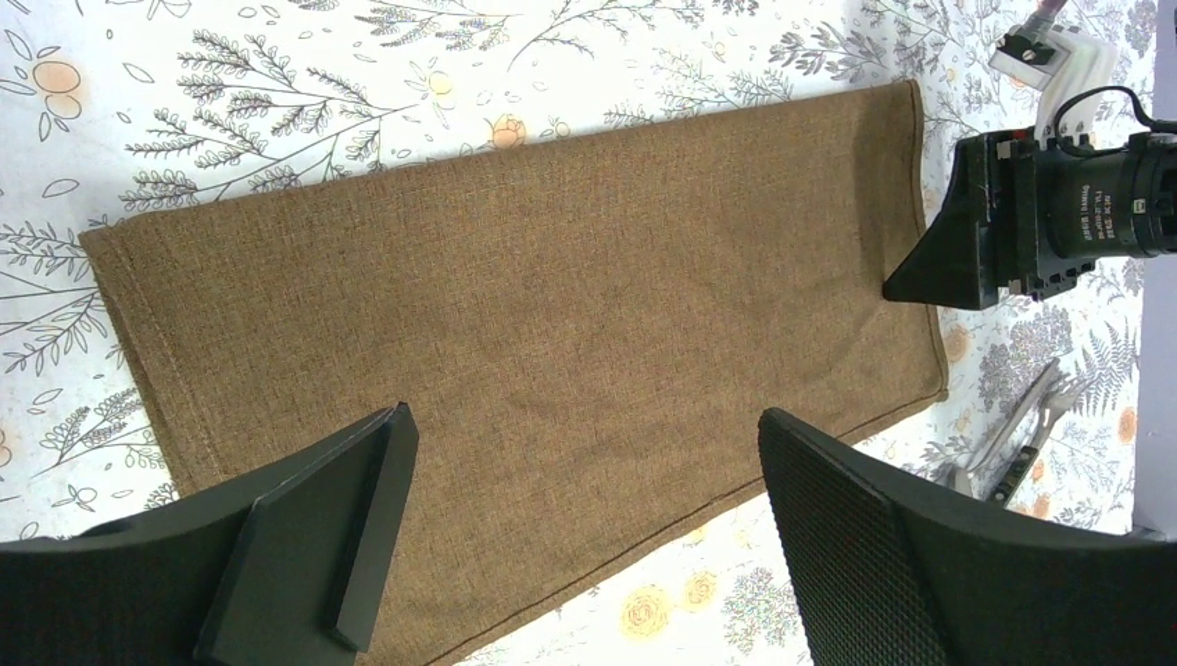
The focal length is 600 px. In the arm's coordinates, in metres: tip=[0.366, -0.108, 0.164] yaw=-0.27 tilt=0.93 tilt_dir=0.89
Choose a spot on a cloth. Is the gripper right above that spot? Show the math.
Cloth: pixel (603, 290)
Going straight down, the gripper lands at: (435, 365)
Gap right in the image: about 0.089 m
Gap up in the image: about 0.037 m
Image right, in the arm's axes = (cos(yaw), sin(yaw)) = (cos(-0.27), sin(-0.27)) = (0.964, -0.267)
Image up, in the arm's axes = (-sin(yaw), cos(yaw)) = (0.267, 0.964)
Move = gap right * image right + gap up * image up = 0.089 * (0.964, -0.267) + 0.037 * (0.267, 0.964) = (0.096, 0.012) m
Target = tip + move = (0.366, -0.108) + (0.096, 0.012) = (0.462, -0.096) m
Length of the move = sqrt(0.096^2 + 0.012^2) = 0.097 m
Lined up (within 0.02 m)? 0.097 >= 0.02, so no
